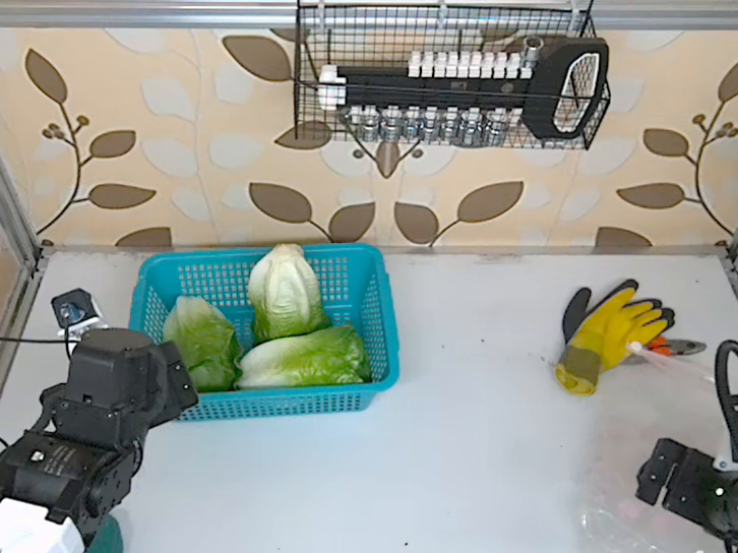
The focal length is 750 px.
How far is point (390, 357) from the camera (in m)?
0.97
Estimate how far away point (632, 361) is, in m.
1.06
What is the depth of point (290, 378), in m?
0.97
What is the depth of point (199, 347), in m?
0.97
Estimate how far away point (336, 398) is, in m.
0.98
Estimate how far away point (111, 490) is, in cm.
54.7
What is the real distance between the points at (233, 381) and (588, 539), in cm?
48.7
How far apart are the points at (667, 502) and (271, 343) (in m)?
0.52
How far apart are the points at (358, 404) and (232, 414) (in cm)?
21.2
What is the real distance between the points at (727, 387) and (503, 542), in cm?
38.0
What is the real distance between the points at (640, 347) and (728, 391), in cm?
46.5
